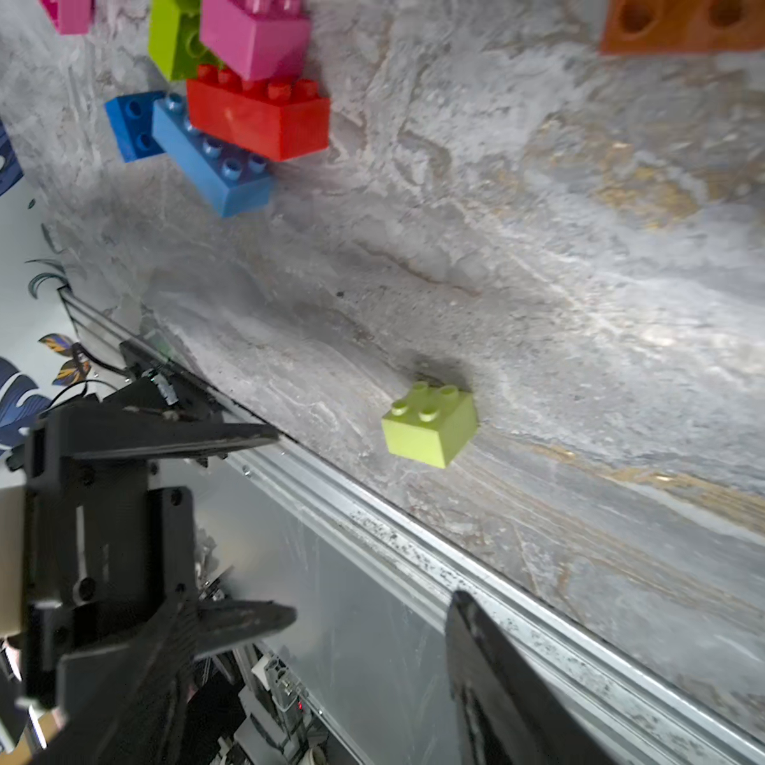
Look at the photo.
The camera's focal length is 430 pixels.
Input: Is the lime green brick at (x=431, y=418) wider than what fits between fingers that open to 70 millimeters? True or false?
Output: False
Input: Seen from the wrist camera, is moving the blue lego brick at (x=232, y=179) toward the lime green brick at (x=431, y=418) a move to the right or to the left?
Output: Right
Input: If you start at the lime green brick at (x=431, y=418) and move toward the blue lego brick at (x=232, y=179) in the picture, do you go down or up?
Output: Up
